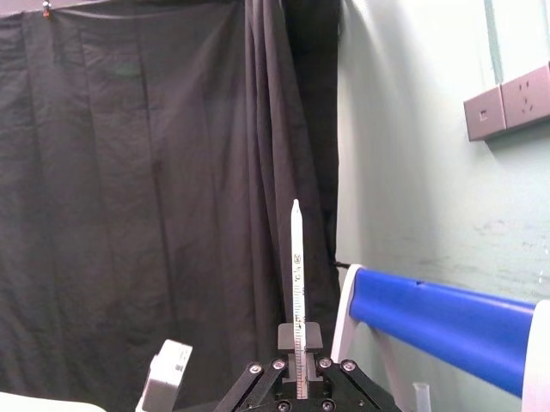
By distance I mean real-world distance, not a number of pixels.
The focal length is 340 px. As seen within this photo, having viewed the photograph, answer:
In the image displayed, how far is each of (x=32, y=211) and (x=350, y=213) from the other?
1.113 m

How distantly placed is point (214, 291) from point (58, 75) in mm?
903

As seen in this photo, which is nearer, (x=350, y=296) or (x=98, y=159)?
(x=350, y=296)

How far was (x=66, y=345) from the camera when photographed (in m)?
1.100

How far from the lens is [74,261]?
1115mm

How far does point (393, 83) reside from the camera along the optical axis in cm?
98.6

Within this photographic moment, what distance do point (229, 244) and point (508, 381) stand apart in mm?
935

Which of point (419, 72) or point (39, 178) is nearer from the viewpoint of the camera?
point (419, 72)

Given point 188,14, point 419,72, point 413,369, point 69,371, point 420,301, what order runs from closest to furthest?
point 420,301, point 419,72, point 413,369, point 69,371, point 188,14

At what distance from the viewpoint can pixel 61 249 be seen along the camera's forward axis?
1115 millimetres

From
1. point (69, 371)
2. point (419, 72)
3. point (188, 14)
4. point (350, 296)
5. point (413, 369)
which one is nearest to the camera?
point (350, 296)

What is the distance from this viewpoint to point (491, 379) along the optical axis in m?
0.270

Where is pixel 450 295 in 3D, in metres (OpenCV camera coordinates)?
(0.168, 0.082, 0.327)

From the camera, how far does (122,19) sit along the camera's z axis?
3.805ft

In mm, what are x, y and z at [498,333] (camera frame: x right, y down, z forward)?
(179, 99, 273)

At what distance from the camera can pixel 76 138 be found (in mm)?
1133

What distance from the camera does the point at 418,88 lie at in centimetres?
88.6

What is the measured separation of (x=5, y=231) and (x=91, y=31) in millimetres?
734

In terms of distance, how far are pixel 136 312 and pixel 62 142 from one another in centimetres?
62.2

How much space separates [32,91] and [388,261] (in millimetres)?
1319

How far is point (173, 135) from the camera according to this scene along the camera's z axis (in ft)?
3.777

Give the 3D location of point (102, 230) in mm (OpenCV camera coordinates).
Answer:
(-587, 64, 1125)

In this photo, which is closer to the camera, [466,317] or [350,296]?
[466,317]
